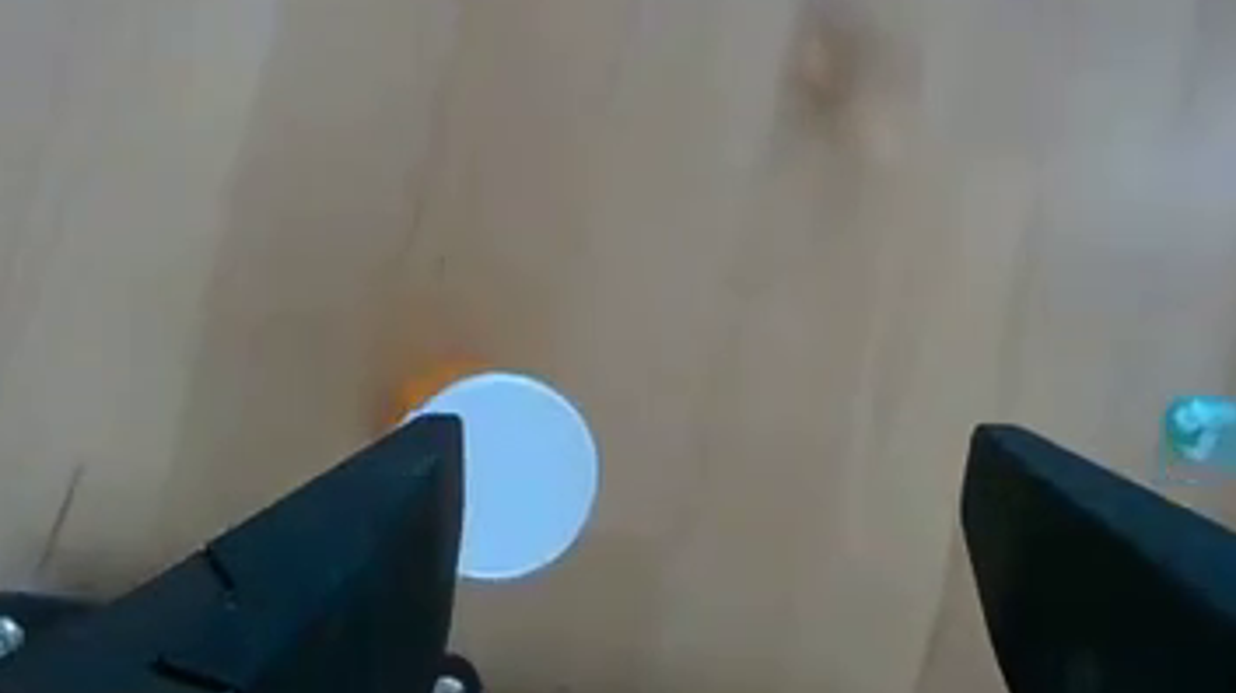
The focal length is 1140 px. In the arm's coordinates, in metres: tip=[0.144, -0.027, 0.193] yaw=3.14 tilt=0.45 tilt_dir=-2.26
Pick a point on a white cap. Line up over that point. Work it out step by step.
White cap: pixel (505, 474)
Spot straight below the gripper: (431, 346)
Error right in the image: about 0.007 m
Error up in the image: about -0.024 m
Image right, in the arm's axes = (cos(yaw), sin(yaw)) = (cos(3.14), sin(3.14)) = (-1.000, 0.002)
Image up, in the arm's axes = (-sin(yaw), cos(yaw)) = (-0.002, -1.000)
Move = error right * image right + error up * image up = 0.007 * (-1.000, 0.002) + (-0.024) * (-0.002, -1.000) = (-0.007, 0.024) m
New position = tip + move = (0.144, -0.027) + (-0.007, 0.024) = (0.137, -0.003) m
Distance to move = sqrt((-0.007)^2 + 0.024^2) = 0.025 m
Lined up before moving (within 0.02 m)? 0.025 >= 0.02, so no
